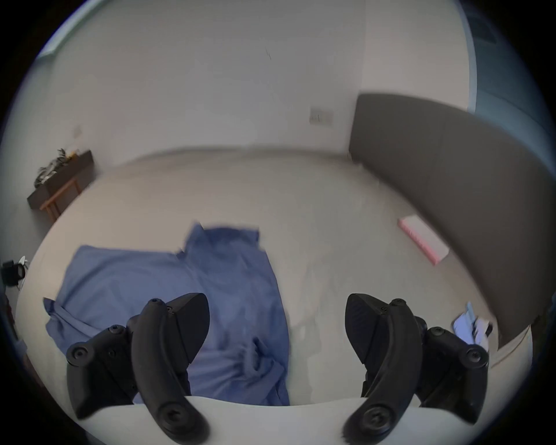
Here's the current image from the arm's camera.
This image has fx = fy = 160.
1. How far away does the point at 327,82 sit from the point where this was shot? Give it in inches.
32.4 in.
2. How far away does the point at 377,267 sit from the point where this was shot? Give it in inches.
14.1 in.
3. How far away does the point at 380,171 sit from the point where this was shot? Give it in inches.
31.4 in.
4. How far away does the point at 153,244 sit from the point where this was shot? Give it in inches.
14.1 in.
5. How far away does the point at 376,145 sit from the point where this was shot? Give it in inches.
31.7 in.
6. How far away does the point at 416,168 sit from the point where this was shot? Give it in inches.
21.6 in.
